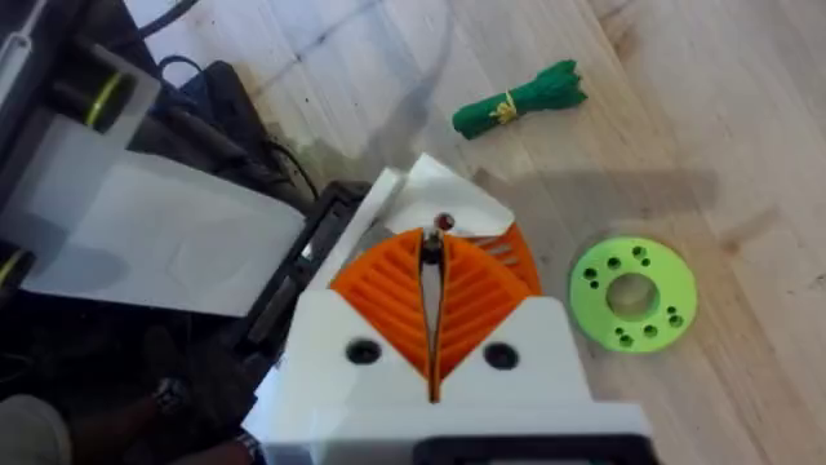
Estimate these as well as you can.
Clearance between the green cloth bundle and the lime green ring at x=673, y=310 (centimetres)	10.4
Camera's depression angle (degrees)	74
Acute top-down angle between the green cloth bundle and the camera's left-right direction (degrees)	18
